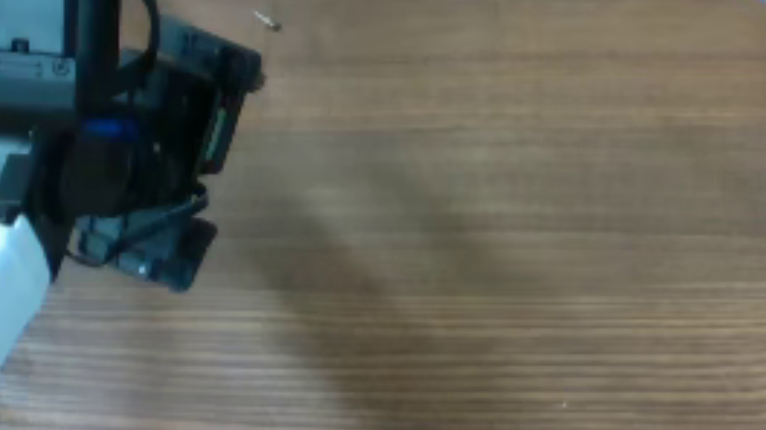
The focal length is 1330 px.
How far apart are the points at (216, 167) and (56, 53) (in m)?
0.15
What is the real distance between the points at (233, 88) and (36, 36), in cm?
14.3
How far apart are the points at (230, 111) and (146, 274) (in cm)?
10.6
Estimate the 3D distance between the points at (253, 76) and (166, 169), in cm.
7.2
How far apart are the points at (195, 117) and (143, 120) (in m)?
0.03
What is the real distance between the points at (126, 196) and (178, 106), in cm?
6.7
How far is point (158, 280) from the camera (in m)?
0.73
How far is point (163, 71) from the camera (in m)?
0.69
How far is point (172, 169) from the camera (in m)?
0.68
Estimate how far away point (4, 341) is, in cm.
51.5
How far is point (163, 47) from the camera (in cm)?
72.3
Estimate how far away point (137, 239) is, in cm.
70.4
